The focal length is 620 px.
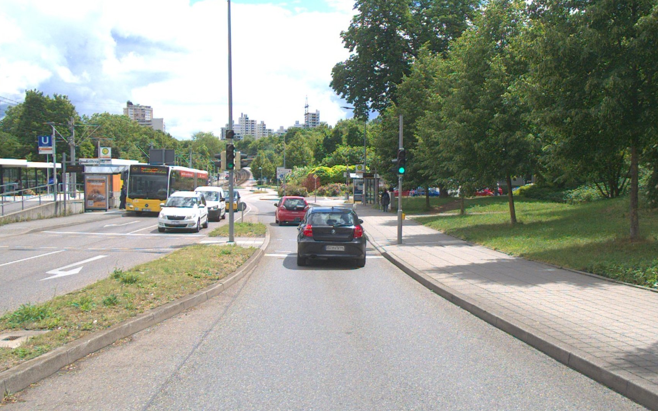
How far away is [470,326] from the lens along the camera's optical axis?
8.14m

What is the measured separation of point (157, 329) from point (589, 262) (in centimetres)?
901

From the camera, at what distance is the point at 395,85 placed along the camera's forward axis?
2057 inches

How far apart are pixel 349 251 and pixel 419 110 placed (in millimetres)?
27760

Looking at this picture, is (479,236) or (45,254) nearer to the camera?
(45,254)

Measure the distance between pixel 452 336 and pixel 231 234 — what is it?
16957mm

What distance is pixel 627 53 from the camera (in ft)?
45.0

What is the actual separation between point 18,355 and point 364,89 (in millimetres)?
49112

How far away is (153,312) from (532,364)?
4.83 meters

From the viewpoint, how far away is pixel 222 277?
11.7m

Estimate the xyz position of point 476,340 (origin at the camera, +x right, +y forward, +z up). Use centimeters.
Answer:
(174, 728, -152)

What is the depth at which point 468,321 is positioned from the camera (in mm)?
8433

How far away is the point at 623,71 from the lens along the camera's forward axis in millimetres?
13511

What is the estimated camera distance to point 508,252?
17061 mm

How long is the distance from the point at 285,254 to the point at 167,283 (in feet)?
24.3

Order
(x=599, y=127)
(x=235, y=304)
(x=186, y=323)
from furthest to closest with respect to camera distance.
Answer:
(x=599, y=127) → (x=235, y=304) → (x=186, y=323)

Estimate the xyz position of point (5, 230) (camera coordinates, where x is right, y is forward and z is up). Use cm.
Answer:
(-1247, 2421, -92)

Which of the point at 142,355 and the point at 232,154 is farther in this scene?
the point at 232,154

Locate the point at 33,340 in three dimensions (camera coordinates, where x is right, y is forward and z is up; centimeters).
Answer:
(-307, 654, -134)

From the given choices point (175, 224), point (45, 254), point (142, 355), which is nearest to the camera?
point (142, 355)

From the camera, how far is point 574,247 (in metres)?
15.6

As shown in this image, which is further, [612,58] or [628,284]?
[612,58]

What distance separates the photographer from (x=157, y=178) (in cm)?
3677
